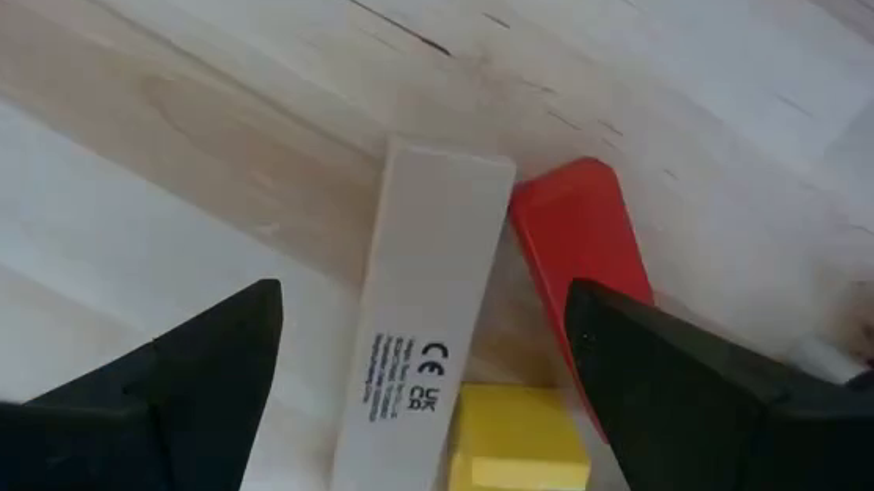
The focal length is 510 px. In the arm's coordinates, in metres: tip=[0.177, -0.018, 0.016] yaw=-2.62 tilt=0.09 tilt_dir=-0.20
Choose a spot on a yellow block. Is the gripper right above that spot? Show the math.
Yellow block: pixel (520, 440)
Spot straight below the gripper: (424, 273)
Offset right in the image ≈ 0.027 m
Offset up in the image ≈ -0.047 m
Image right, in the arm's axes = (cos(yaw), sin(yaw)) = (cos(-2.62), sin(-2.62)) = (-0.867, -0.498)
Image up, in the arm's axes = (-sin(yaw), cos(yaw)) = (0.498, -0.867)
Move = offset right × image right + offset up × image up = 0.027 × (-0.867, -0.498) + (-0.047) × (0.498, -0.867) = (-0.047, 0.027) m
Target = tip + move = (0.177, -0.018) + (-0.047, 0.027) = (0.130, 0.009) m
Length of the move = √((-0.047)² + 0.027²) = 0.054 m
Lined up (within 0.02 m)? 0.054 ≥ 0.02, so no
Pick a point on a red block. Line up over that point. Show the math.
Red block: pixel (581, 226)
Spot straight below the gripper: (424, 273)
Offset right in the image ≈ 0.036 m
Offset up in the image ≈ 0.013 m
Image right, in the arm's axes = (cos(yaw), sin(yaw)) = (cos(-2.62), sin(-2.62)) = (-0.867, -0.498)
Image up, in the arm's axes = (-sin(yaw), cos(yaw)) = (0.498, -0.867)
Move = offset right × image right + offset up × image up = 0.036 × (-0.867, -0.498) + 0.013 × (0.498, -0.867) = (-0.025, -0.029) m
Target = tip + move = (0.177, -0.018) + (-0.025, -0.029) = (0.152, -0.047) m
Length of the move = √((-0.025)² + (-0.029)²) = 0.038 m
Lined up to begin with (within 0.02 m)? 0.038 ≥ 0.02, so no
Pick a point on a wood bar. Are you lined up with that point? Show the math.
Wood bar: pixel (422, 314)
Spot straight below the gripper: (424, 273)
Offset right in the image ≈ -0.001 m
Offset up in the image ≈ -0.011 m
Image right, in the arm's axes = (cos(yaw), sin(yaw)) = (cos(-2.62), sin(-2.62)) = (-0.867, -0.498)
Image up, in the arm's axes = (-sin(yaw), cos(yaw)) = (0.498, -0.867)
Move = offset right × image right + offset up × image up = -0.001 × (-0.867, -0.498) + (-0.011) × (0.498, -0.867) = (-0.005, 0.010) m
Target = tip + move = (0.177, -0.018) + (-0.005, 0.010) = (0.172, -0.008) m
Length of the move = √((-0.005)² + 0.010²) = 0.011 m
Lined up (within 0.02 m)? 0.011 < 0.02, so yes
